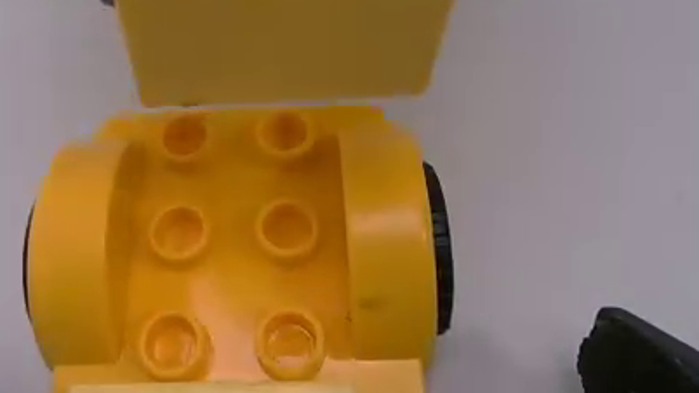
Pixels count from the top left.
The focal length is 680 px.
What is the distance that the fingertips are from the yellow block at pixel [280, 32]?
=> Around 4.9 centimetres, I'd say.
